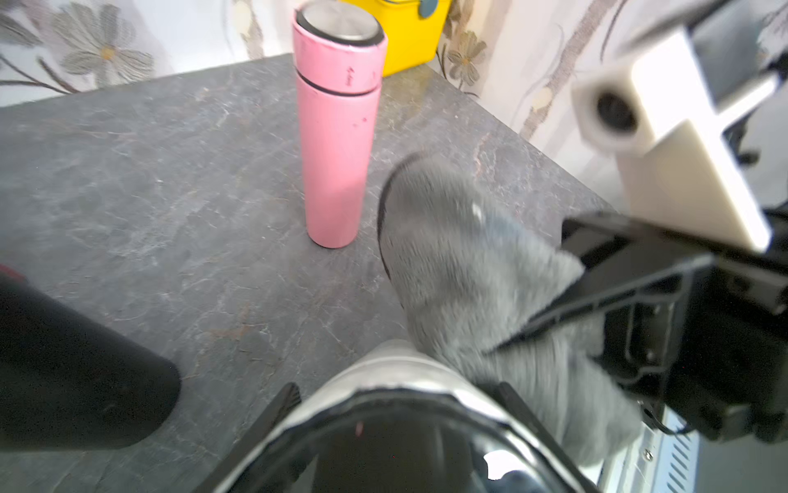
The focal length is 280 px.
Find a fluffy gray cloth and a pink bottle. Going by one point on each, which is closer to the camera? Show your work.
Fluffy gray cloth: pixel (474, 272), depth ~ 10.8 cm
Pink bottle: pixel (340, 42), depth ~ 16.9 cm
Compare the depths: 10.8 < 16.9
Answer: fluffy gray cloth
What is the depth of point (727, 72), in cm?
9.5
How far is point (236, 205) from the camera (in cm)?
33.9
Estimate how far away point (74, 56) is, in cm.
37.5
